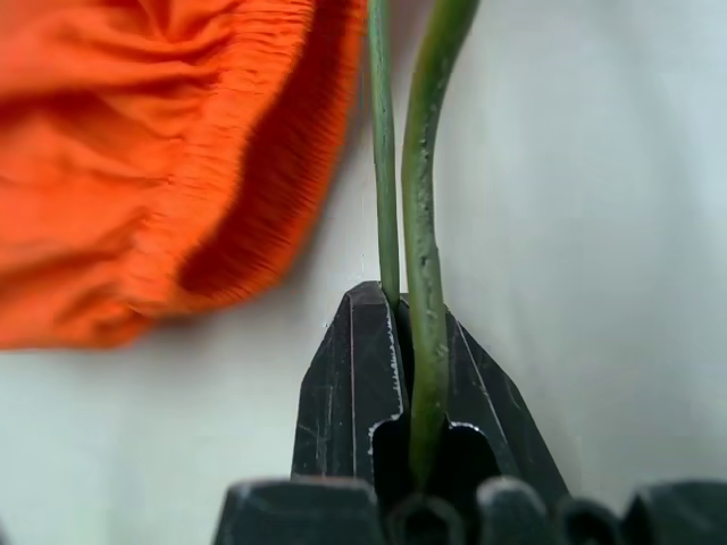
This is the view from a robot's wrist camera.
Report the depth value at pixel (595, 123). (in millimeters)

Estimated at 114 mm.

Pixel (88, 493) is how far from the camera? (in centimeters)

It's about 13.6 cm away.

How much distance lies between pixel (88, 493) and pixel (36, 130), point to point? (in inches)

Roughly 4.4 in.

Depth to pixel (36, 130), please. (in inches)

Somewhere near 5.3 in.

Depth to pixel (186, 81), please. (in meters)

Pixel (186, 81) sits about 0.123 m away.

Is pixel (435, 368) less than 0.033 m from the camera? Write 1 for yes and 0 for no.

0

